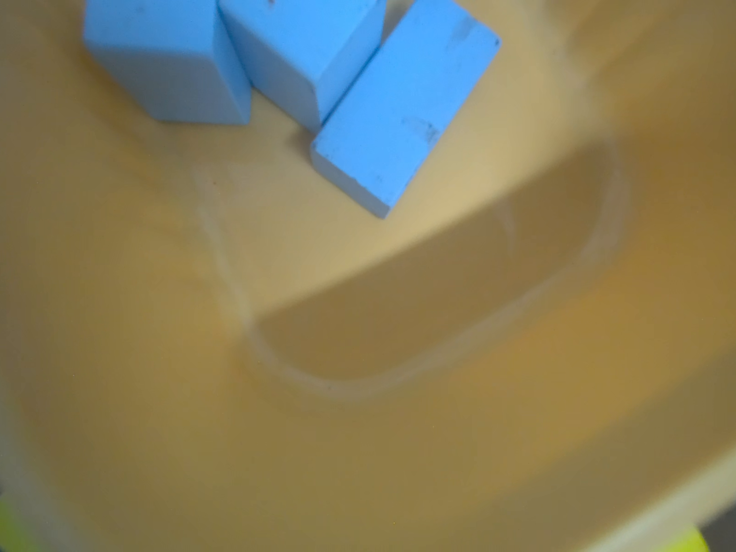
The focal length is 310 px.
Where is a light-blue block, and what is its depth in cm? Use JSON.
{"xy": [388, 121], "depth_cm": 8.9}
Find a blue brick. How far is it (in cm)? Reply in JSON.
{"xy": [306, 44], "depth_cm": 7.3}
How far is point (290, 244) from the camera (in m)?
0.101
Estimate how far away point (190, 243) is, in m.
0.092
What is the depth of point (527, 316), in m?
0.098
